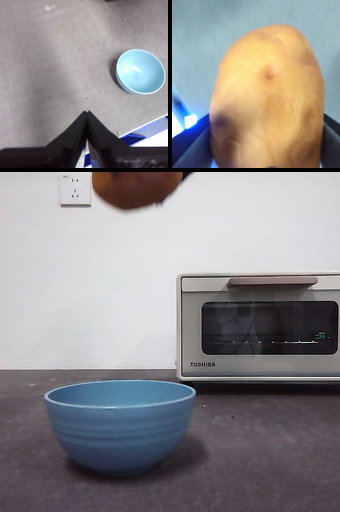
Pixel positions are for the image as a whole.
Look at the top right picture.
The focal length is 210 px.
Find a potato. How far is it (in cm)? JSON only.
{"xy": [268, 106], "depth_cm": 8.6}
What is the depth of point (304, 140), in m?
0.087
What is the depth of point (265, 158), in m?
0.081
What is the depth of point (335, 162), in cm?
9.6
